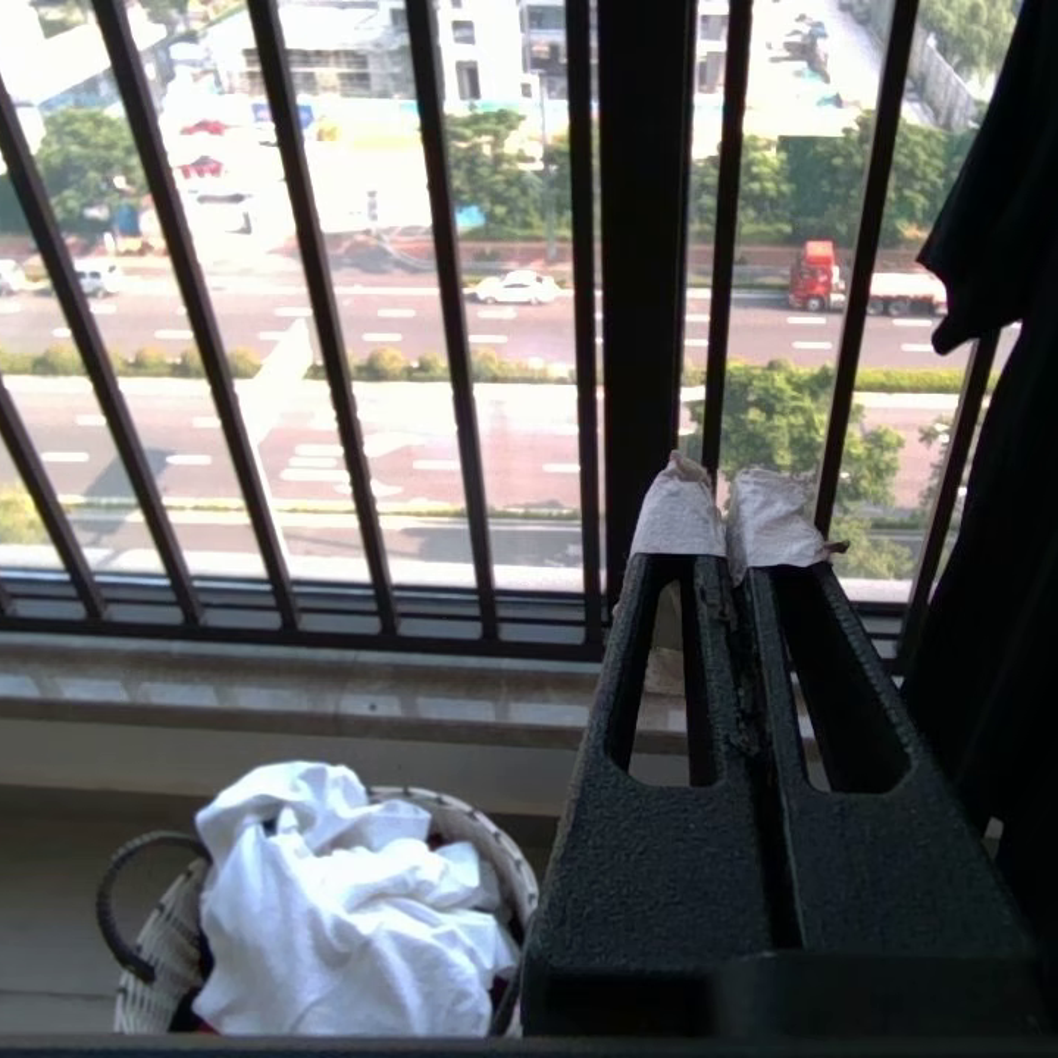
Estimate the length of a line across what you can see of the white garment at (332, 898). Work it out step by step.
Actual size ~ 27.9 cm
Opposite edges: (203, 897), (499, 900)
Size in pixels = sqrt((499 - 203)**2 + (900 - 897)**2) = 296 px
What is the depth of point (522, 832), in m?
1.371
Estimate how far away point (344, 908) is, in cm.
86.4
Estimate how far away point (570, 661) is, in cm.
122.8
